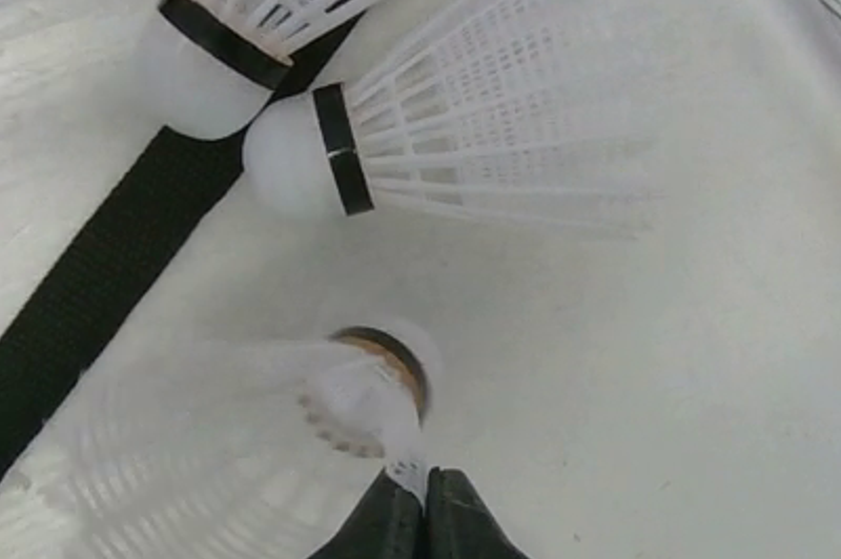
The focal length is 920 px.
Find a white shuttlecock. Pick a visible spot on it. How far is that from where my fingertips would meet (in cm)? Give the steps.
Where the fingertips would meet: pixel (420, 484), depth ≈ 14.9 cm
White shuttlecock: pixel (232, 438), depth ≈ 20.9 cm
Forward = object depth - fingertip depth = 20.9 - 14.9 = 6.0 cm
Right of the fingertips ≈ -4.4 cm
Down from the fingertips ≈ -0.3 cm
Straight-line distance = √(forward² + right² + down²) = √(6.0² + (-4.4)² + (-0.3)²) = 7.4 cm
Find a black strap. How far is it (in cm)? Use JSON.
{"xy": [181, 175], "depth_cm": 19.0}
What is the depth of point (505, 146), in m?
0.169
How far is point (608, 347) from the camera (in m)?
0.235
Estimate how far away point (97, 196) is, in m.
0.187
